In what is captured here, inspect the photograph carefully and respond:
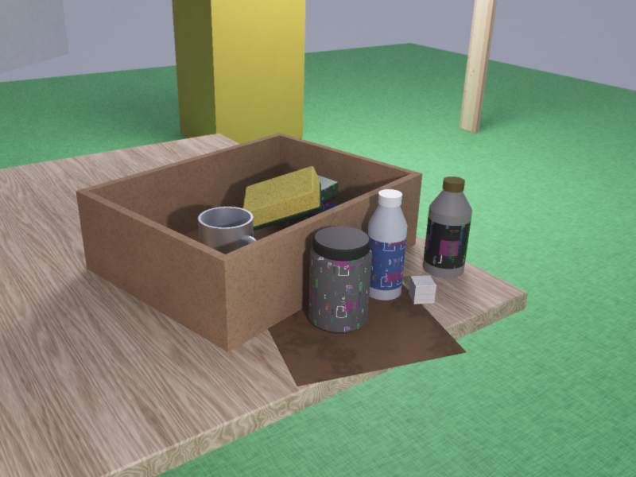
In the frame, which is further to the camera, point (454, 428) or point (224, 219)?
point (454, 428)

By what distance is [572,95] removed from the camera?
4.91 m

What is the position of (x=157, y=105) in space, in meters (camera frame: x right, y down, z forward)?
(-1.053, -0.875, 4.297)

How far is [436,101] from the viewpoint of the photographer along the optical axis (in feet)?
15.13

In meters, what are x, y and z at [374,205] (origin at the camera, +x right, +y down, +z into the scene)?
(0.078, -0.046, 0.914)

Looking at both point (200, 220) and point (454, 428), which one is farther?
point (454, 428)

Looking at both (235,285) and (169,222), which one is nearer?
(235,285)

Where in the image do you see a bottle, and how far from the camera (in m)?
(387, 246), 0.847 m

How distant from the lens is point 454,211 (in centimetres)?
90.4

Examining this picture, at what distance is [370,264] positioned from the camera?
30.86 inches

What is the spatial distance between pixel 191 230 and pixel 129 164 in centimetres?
37.4

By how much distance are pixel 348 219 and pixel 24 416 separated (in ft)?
1.48

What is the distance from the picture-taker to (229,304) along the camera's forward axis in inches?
29.26

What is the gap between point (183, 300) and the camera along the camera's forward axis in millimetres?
796

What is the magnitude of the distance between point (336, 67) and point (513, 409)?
443.6 centimetres

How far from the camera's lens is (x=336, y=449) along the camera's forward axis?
1.51 m

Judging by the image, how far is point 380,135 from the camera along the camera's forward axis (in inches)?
149.97

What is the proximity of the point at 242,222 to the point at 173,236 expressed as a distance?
0.463 ft
